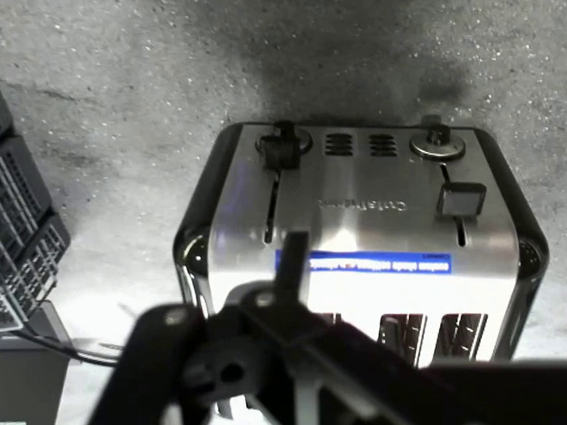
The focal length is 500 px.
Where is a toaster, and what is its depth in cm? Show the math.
Position in the image: (362, 228)
Opposite edges: (196, 187), (545, 270)
Size in pixels = sqrt((545 - 196)^2 + (270 - 187)^2) = 359 px
Actual size ≈ 27.2 cm
Distance = focal length * actual size / size in pixels = 500 * 27.2 / 359 = 37.9 cm
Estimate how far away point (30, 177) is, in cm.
50.1
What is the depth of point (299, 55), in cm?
45.0
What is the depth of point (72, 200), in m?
0.54
